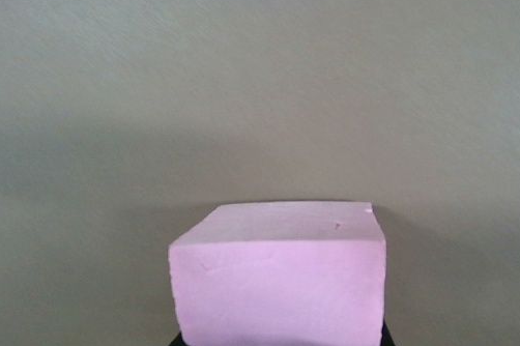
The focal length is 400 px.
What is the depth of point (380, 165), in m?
0.176
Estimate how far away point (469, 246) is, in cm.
18.0
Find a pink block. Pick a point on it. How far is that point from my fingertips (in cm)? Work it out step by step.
Where the fingertips would meet: at (289, 339), depth ≈ 16.4 cm
Pink block: at (278, 282), depth ≈ 11.3 cm
Forward = object depth - fingertip depth = 11.3 - 16.4 = -5.1 cm
Right of the fingertips ≈ 0.0 cm
Down from the fingertips ≈ -3.6 cm
Total distance = √(forward² + right² + down²) = √((-5.1)² + 0.0² + (-3.6)²) = 6.2 cm
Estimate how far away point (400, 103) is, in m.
0.172
